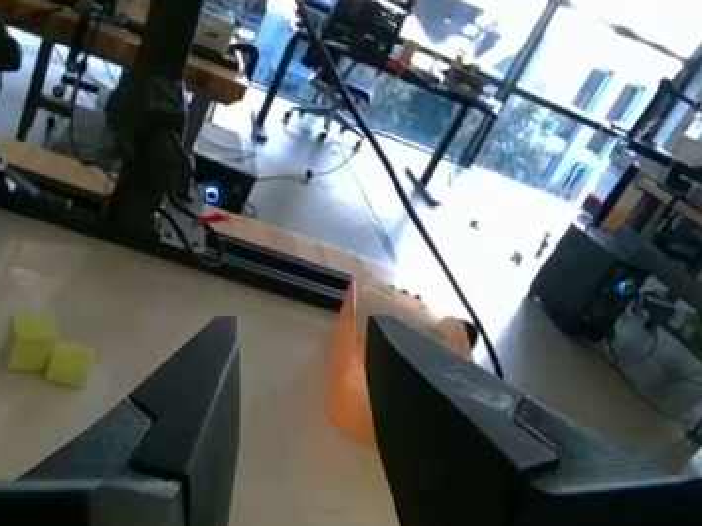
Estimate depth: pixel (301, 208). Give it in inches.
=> approximately 126.0 inches
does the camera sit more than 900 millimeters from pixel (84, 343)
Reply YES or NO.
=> NO
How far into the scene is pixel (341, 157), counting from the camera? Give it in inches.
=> approximately 171.7 inches
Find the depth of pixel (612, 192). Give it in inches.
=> approximately 160.7 inches
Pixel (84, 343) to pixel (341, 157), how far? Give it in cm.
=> approximately 395.1 centimeters
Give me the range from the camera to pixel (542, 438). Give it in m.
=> approximately 0.069 meters
